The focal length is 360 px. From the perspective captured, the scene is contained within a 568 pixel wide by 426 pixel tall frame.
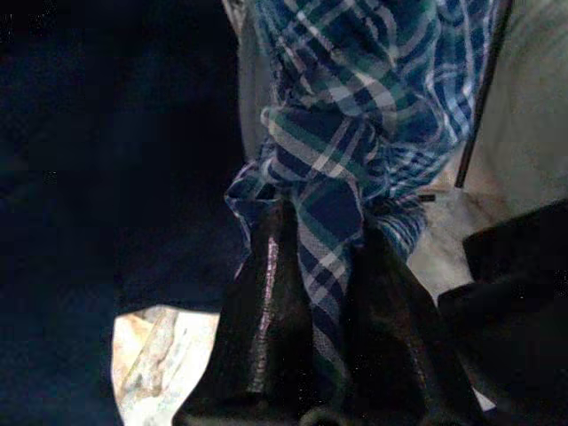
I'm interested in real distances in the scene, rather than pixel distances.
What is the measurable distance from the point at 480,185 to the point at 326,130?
3.019 feet

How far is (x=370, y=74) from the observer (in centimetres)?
6.8

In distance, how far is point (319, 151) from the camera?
0.070 metres

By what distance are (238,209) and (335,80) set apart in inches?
1.72

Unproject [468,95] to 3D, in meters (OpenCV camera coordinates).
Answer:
(0.048, -0.030, 0.093)

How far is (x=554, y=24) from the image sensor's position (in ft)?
1.686

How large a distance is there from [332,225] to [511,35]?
69.2 centimetres

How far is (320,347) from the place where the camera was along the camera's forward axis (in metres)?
0.062

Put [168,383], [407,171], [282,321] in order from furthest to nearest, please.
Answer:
[168,383] → [407,171] → [282,321]

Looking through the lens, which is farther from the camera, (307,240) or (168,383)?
(168,383)

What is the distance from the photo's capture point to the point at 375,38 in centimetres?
6.8

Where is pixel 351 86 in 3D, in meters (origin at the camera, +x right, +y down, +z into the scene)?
(0.013, -0.024, 0.069)

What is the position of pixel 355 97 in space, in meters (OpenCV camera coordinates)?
(0.014, -0.022, 0.070)

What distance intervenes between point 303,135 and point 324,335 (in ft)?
0.122

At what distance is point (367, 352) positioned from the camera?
0.195 ft

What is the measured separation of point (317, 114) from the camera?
0.071 meters

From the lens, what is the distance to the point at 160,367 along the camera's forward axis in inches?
31.90

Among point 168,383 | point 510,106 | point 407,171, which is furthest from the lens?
point 168,383

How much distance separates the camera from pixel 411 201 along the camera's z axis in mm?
119

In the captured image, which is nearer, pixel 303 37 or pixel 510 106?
pixel 303 37

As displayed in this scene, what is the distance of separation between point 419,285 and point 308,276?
0.020 metres

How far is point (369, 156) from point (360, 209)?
1.2cm

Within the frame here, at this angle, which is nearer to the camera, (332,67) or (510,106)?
(332,67)
